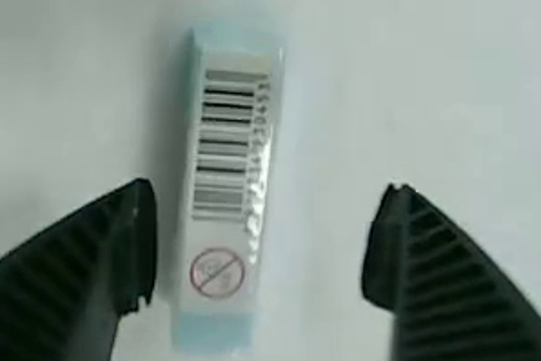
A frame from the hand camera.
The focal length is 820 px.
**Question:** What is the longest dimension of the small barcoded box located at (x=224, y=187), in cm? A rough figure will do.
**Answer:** roughly 7 cm

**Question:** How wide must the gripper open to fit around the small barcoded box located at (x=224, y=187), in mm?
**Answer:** roughly 17 mm

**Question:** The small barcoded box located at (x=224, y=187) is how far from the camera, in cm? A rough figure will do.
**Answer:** roughly 16 cm

